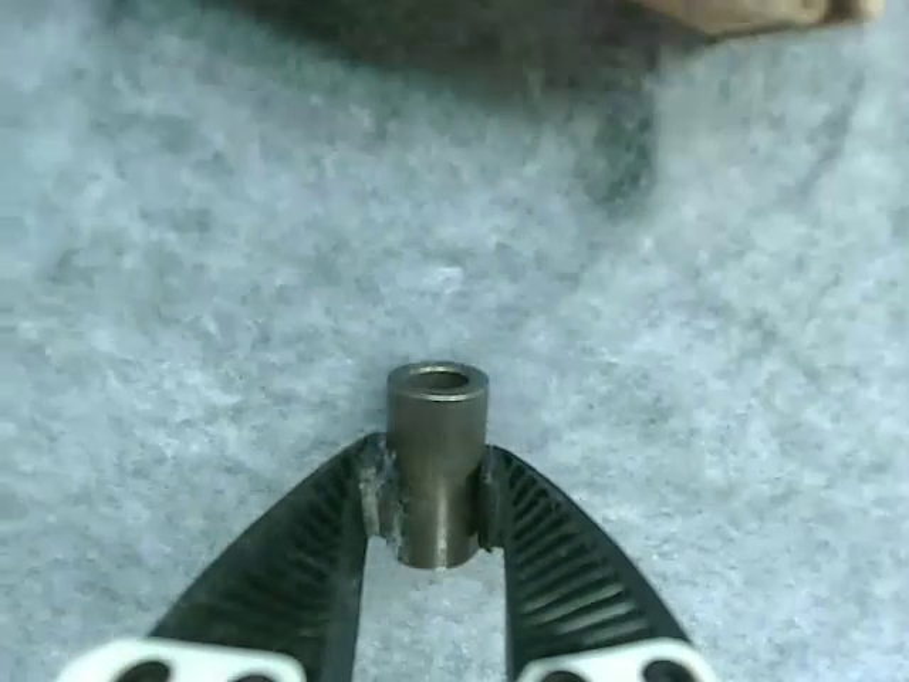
What's the dark metal sleeve located at <436, 398>'s width? -> My estimate is 0.6 inches.
How much length does the dark metal sleeve located at <436, 398> have? -> 1.4 inches end to end.
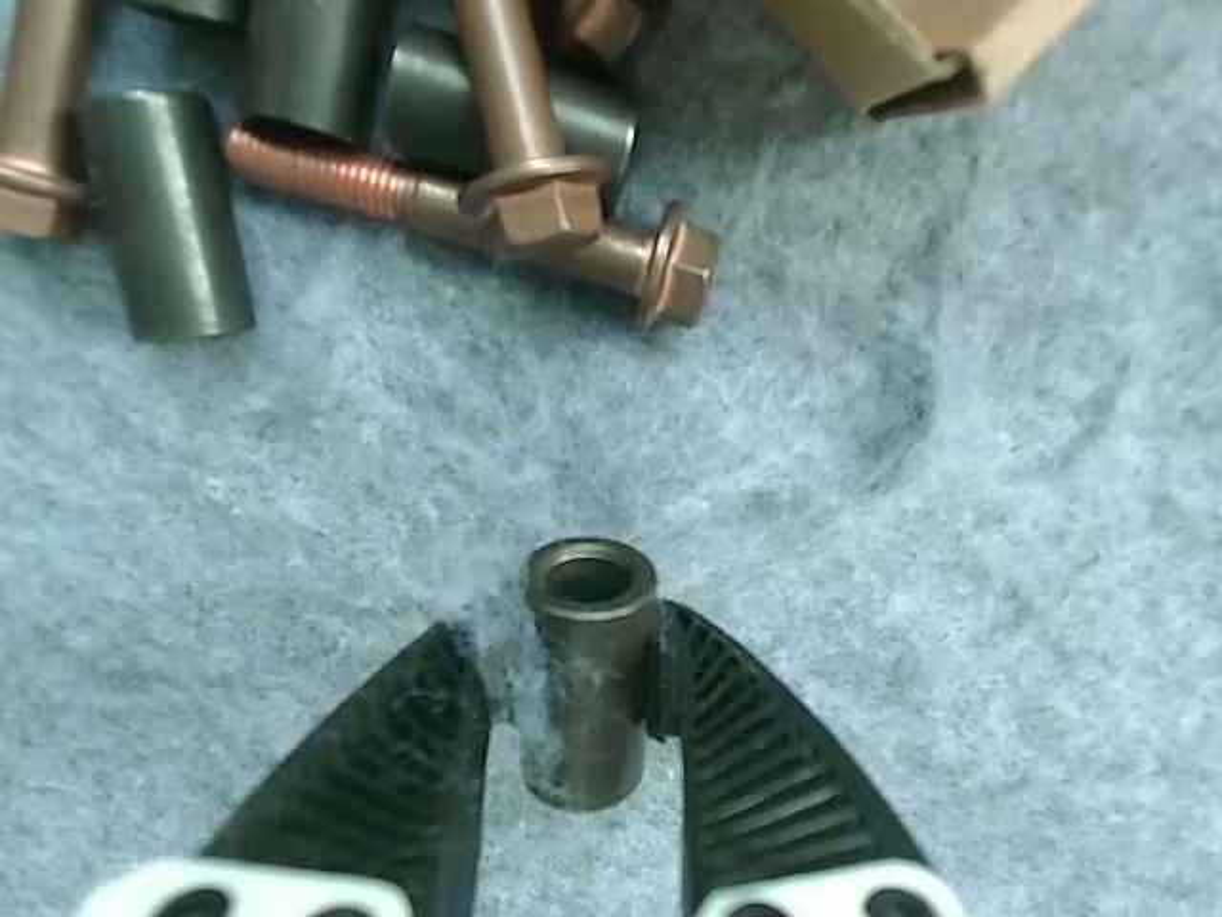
How much length does the short dark cylindrical metal sleeve located at <159, 170> have? -> 1.3 inches end to end.
